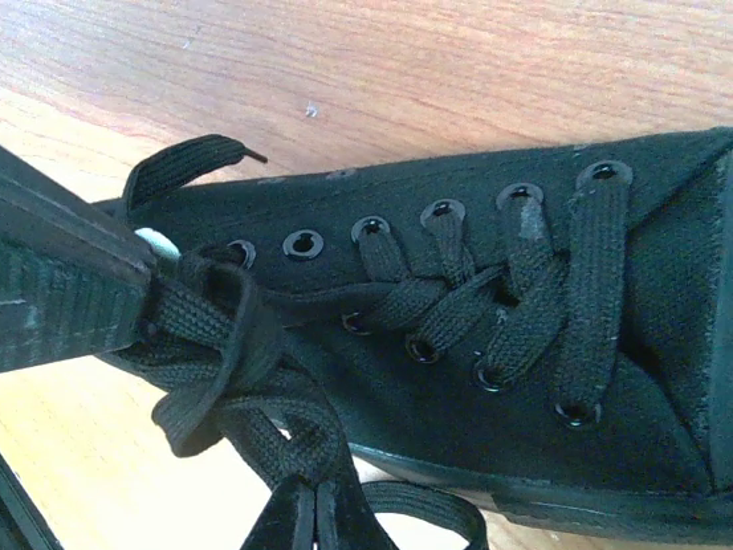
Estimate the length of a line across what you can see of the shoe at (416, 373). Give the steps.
True size ≈ 8.9 cm
Edges: (416, 161), (416, 512)
Size in the image = 512 − 161 = 351 px
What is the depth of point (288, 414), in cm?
9.8
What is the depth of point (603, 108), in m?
0.148
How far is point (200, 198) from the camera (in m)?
0.144
